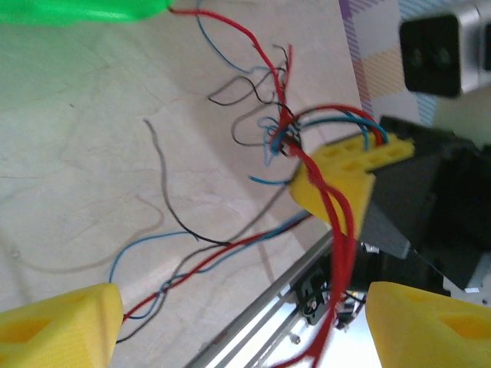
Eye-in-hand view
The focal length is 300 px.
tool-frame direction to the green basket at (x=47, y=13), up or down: up
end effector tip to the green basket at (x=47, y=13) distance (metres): 0.158
